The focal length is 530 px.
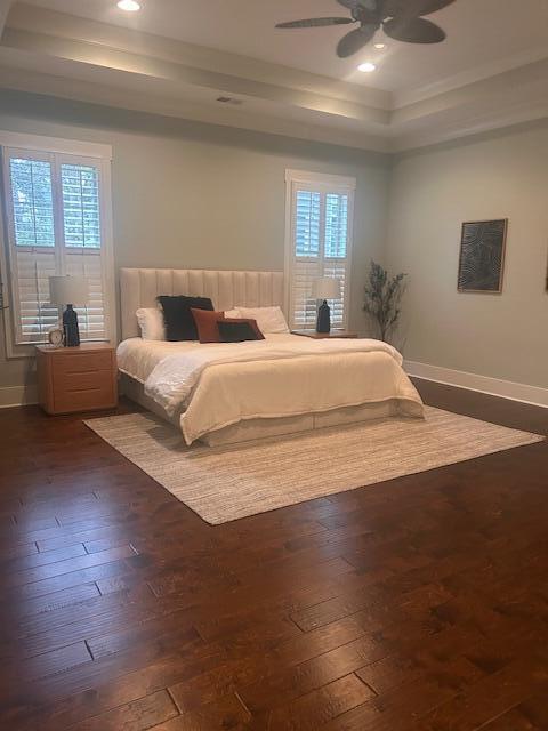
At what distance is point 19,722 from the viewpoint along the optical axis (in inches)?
60.7

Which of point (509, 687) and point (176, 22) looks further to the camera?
point (176, 22)

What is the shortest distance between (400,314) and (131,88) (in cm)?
423

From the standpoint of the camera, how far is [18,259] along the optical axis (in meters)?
4.87

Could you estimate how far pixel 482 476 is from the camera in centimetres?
349

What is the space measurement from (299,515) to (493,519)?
1.07 metres

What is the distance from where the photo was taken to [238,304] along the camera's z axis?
19.9 ft

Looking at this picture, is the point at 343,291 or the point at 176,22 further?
the point at 343,291

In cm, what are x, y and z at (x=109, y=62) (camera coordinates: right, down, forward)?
(-136, -251, 435)

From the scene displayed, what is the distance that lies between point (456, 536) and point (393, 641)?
945mm

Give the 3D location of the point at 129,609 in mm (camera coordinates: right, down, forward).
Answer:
(-568, 959, 2070)

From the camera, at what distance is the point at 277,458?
12.3ft

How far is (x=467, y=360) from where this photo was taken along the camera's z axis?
20.5 feet

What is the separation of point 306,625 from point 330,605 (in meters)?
0.16

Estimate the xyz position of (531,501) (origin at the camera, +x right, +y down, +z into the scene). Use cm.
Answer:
(153, 81, 312)

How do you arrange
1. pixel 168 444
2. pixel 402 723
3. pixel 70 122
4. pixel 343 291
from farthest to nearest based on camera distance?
pixel 343 291, pixel 70 122, pixel 168 444, pixel 402 723

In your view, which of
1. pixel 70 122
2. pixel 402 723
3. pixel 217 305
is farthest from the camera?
pixel 217 305

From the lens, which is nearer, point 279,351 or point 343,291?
point 279,351

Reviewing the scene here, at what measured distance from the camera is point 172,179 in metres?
5.56

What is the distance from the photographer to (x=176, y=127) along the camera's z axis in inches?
216

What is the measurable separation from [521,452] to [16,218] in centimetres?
474

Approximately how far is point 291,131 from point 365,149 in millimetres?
1196

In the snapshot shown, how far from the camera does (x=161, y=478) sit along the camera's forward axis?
3373 mm
